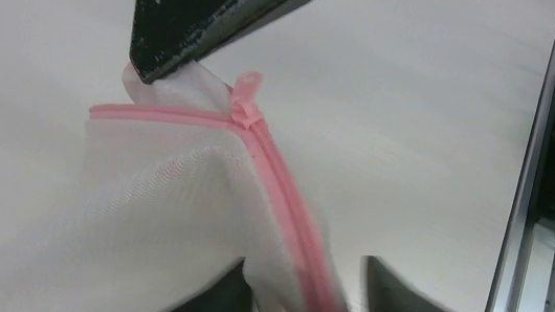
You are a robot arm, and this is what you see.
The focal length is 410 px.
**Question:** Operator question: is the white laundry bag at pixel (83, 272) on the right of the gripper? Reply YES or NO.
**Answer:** NO

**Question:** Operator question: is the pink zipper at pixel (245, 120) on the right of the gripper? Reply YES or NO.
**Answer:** NO

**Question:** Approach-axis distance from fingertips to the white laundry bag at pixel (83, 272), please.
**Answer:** 6.0 centimeters from the fingertips.

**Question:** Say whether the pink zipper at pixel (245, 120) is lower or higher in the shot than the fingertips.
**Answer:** In the shot, the pink zipper at pixel (245, 120) appears higher than the fingertips.

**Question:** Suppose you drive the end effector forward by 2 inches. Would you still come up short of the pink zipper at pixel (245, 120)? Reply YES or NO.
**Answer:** NO

